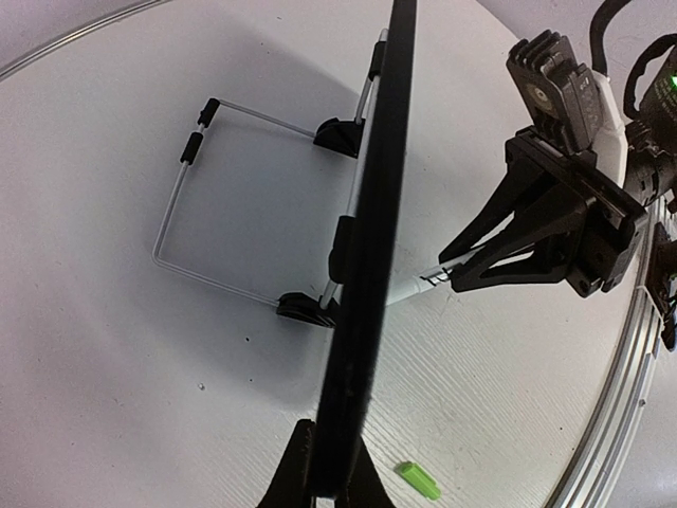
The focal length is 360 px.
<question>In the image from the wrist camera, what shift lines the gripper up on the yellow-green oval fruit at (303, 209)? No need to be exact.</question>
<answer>This image doesn't seem to have a yellow-green oval fruit in it.</answer>
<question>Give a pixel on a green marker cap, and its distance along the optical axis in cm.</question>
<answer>(419, 479), 24 centimeters</answer>
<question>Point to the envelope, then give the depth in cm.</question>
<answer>I can't find the envelope in this picture.</answer>
